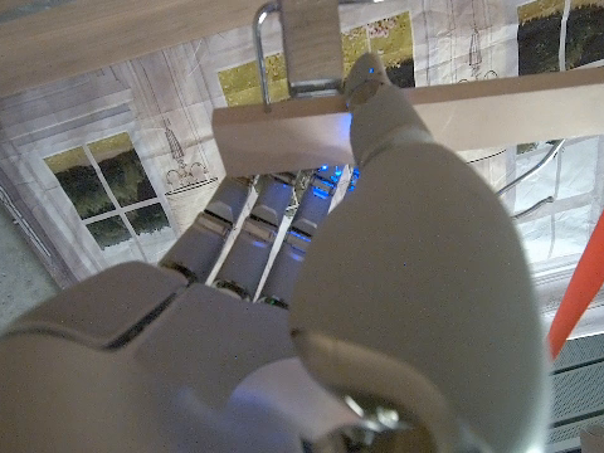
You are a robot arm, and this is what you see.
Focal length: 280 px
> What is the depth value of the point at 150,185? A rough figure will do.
approximately 22 inches
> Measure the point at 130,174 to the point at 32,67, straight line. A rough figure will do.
approximately 8 inches
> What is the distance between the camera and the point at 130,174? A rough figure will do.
approximately 22 inches
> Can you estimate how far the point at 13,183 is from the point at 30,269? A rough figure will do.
approximately 7 inches
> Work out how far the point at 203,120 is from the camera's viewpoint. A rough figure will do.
approximately 20 inches
